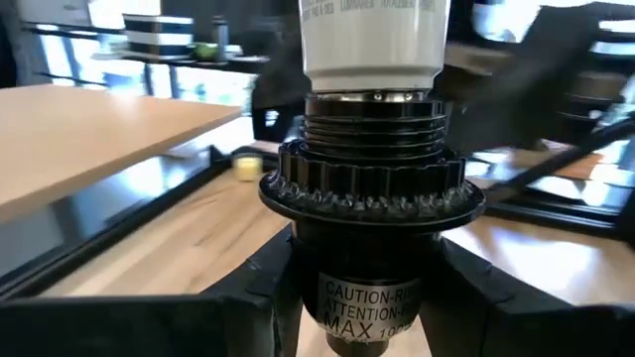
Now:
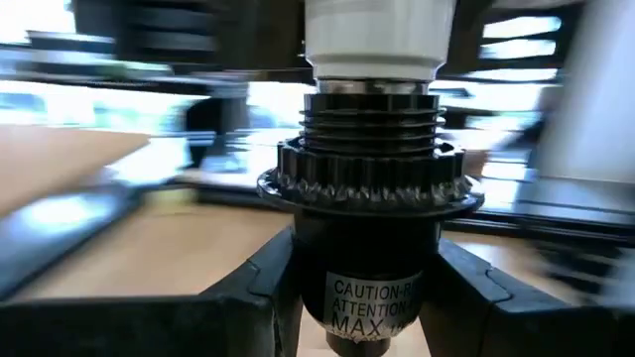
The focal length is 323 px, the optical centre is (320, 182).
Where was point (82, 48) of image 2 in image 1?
[168, 29]
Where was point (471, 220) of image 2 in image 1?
[555, 214]
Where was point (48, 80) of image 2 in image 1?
[137, 59]
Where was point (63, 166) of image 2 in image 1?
[149, 129]
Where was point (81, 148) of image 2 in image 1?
[164, 115]
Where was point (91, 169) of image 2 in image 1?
[172, 133]
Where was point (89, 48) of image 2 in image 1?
[174, 29]
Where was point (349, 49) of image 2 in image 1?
moved
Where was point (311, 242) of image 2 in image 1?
on the gripper
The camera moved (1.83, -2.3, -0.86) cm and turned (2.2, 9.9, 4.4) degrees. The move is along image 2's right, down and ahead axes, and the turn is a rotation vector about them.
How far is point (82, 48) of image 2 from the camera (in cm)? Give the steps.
Same point in image 1: (168, 29)
Lens distortion: small
With the camera's turn undone = (168, 29) rotated by (-2.2, -9.9, -4.4) degrees = (84, 44)
Disparity in y = 44 - 48 = -4 px, too small to triangulate
Estimated depth ≈ 202.6 cm
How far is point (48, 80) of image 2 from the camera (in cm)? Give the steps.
Same point in image 1: (137, 59)
Lens distortion: small
With the camera's turn undone = (137, 59) rotated by (-2.2, -9.9, -4.4) degrees = (48, 77)
Disparity in y = 77 - 80 = -3 px, too small to triangulate
Estimated depth ≈ 211.9 cm
